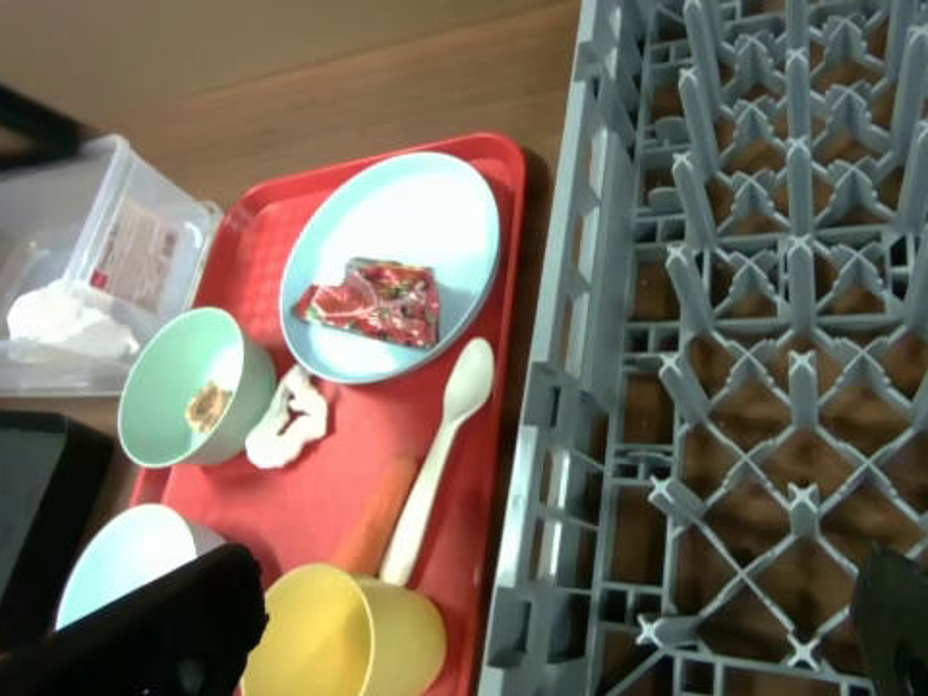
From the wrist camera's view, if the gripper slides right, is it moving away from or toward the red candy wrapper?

away from

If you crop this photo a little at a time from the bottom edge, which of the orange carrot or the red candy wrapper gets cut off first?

the orange carrot

